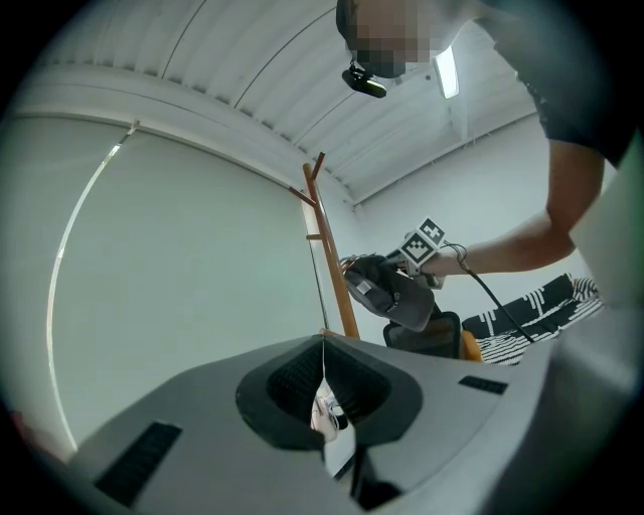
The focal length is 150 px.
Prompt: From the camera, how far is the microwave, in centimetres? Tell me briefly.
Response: I can't tell, because I don't see any microwave.

Prompt: Measure how far the spot at (445, 259) and the spot at (449, 317) are from each other. Measure in centimetres. Use a full sentence.
Response: A straight line from the spot at (445, 259) to the spot at (449, 317) would be 83.5 centimeters long.

Prompt: Of the spot at (329, 192) and the stand, which is a longer way from the camera? Use a full sentence.
Response: Checking the spot at (329, 192) against the stand, the farther from the camera turns out to be the spot at (329, 192).

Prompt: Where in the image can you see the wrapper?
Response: This image doesn't seem to have a wrapper in it.

